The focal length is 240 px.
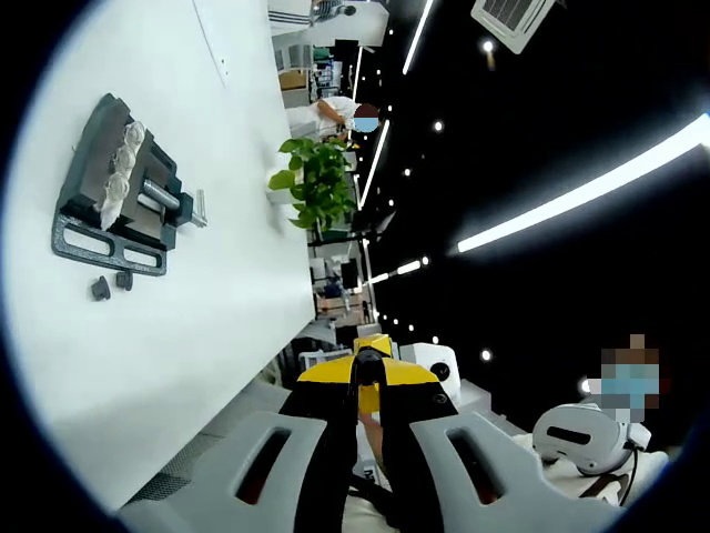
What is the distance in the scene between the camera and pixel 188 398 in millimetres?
174

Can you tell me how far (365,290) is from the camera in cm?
576.0

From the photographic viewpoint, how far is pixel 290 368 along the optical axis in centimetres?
264.0

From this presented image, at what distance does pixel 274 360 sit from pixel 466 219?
3287 millimetres

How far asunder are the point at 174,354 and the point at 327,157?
702 mm

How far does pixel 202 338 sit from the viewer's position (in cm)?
24.8

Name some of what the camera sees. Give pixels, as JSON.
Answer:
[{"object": "dark vise", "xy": [98, 159]}]

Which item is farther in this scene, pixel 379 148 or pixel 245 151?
pixel 379 148

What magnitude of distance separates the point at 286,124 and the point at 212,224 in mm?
1141

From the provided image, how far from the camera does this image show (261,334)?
0.51m

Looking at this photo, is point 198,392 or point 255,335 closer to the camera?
point 198,392

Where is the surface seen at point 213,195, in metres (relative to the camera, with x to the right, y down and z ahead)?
(-0.255, -0.106, 0.328)

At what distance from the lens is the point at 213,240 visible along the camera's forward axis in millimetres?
326

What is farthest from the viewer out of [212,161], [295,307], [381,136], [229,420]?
[381,136]

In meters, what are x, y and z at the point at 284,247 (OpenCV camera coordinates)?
(-0.335, -0.050, 0.949)

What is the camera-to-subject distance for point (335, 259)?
558.3cm

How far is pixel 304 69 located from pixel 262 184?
2.80 meters

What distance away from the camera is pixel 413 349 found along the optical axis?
0.803 ft
